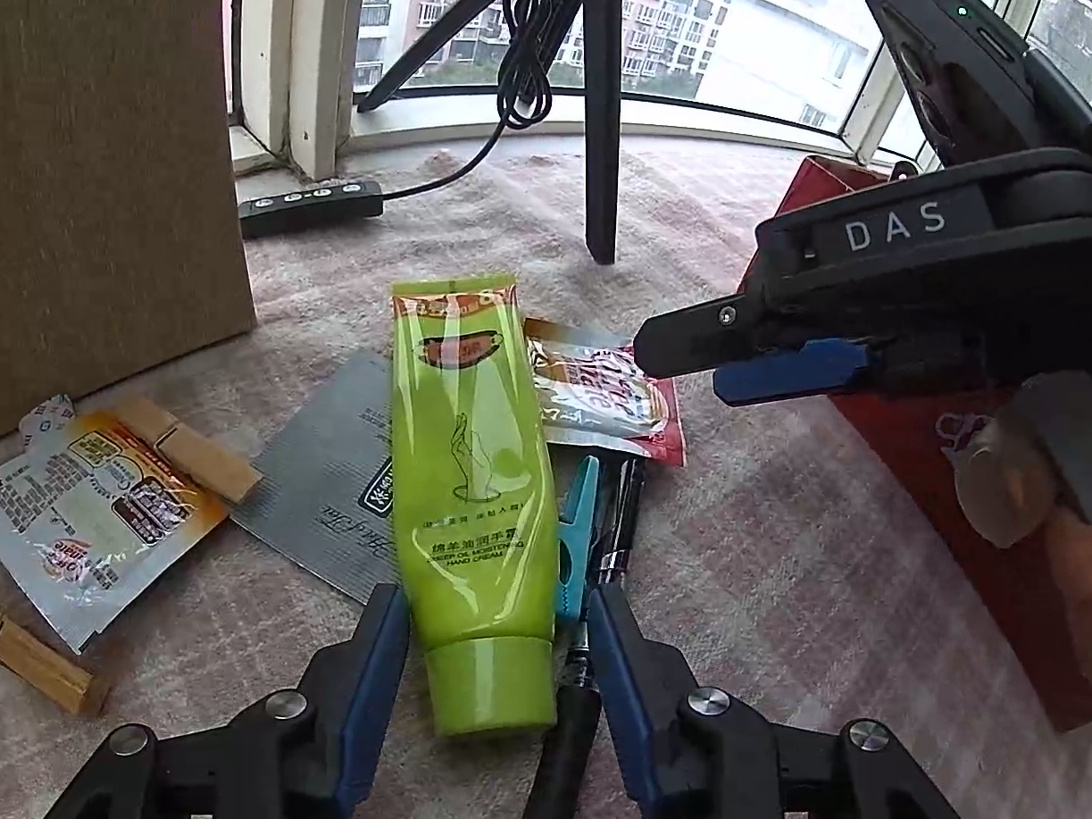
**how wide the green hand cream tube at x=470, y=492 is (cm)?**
About 4.1 cm.

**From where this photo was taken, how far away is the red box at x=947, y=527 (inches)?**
About 7.3 in.

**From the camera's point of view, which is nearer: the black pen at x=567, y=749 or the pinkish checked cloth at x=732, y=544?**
The black pen.

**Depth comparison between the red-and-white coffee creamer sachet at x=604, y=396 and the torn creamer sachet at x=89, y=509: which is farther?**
The red-and-white coffee creamer sachet.

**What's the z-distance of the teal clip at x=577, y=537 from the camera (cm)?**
About 14.4 cm.

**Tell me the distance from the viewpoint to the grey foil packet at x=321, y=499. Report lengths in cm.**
About 14.4 cm.

